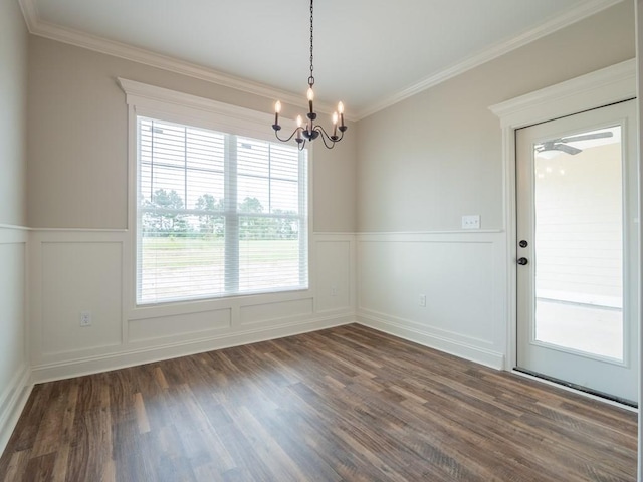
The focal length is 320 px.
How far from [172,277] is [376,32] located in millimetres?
2842

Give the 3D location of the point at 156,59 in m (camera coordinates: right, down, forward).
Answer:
(-1.53, -1.68, 3.00)

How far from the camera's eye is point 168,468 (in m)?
1.59

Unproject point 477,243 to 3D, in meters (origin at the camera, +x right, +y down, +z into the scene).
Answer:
(1.46, 0.02, 3.03)

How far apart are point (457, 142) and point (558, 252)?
1.35 m

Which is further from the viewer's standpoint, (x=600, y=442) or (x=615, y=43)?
(x=615, y=43)

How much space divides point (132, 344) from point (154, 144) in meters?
1.86

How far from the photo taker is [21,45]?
2332mm

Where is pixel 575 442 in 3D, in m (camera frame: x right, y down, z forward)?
(1.41, 1.12, 1.80)

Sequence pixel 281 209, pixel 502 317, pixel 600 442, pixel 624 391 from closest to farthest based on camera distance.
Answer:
pixel 600 442 < pixel 624 391 < pixel 502 317 < pixel 281 209

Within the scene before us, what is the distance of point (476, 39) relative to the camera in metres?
2.73

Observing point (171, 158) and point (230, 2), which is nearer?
point (230, 2)

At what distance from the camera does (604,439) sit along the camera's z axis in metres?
1.82

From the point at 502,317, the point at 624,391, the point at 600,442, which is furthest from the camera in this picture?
the point at 502,317

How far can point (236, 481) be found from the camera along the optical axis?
1513mm

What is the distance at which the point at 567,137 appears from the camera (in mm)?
2500

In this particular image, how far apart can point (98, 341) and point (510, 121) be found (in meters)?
4.00

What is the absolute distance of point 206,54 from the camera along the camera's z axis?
9.77 feet

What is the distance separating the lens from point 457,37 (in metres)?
2.71

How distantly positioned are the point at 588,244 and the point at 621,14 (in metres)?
1.58

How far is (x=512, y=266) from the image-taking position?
9.14ft

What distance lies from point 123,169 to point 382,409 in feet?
9.49

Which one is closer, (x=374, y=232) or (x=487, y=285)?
(x=487, y=285)
